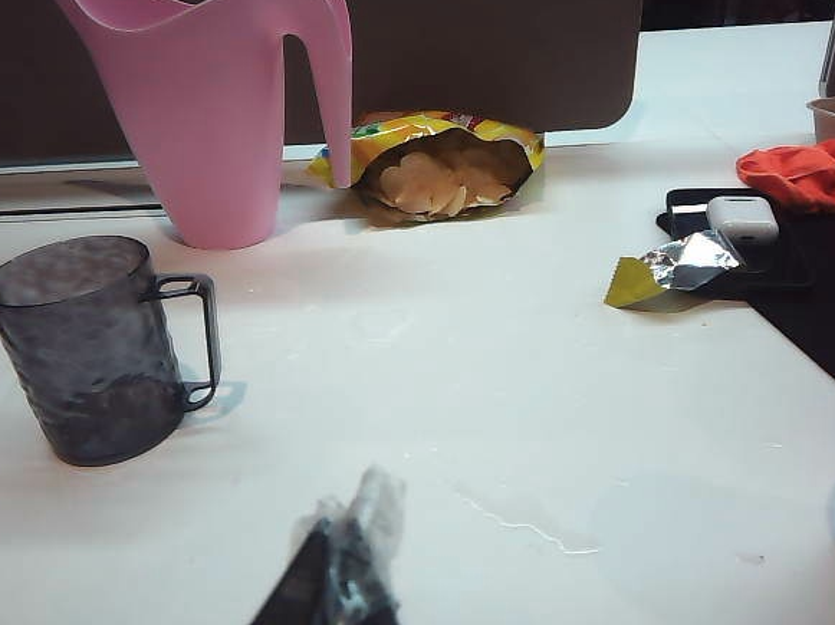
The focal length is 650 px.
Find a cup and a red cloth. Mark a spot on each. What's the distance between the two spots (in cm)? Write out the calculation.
Cup: pixel (82, 351), depth: about 30.7 cm
Red cloth: pixel (799, 171), depth: about 54.1 cm
Offset across the image: about 49.3 cm
Depth offset = 54.1 - 30.7 = 23.4 cm
Total distance = sqrt(offset across the image^2 + depth offset^2) = sqrt(49.3^2 + 23.4^2) = 54.6 cm
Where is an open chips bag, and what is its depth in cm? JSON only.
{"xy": [433, 165], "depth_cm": 61.3}
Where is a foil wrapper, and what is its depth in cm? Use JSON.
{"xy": [666, 272], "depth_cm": 42.7}
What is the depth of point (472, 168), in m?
0.612
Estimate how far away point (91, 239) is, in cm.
35.7
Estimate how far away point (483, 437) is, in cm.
33.8
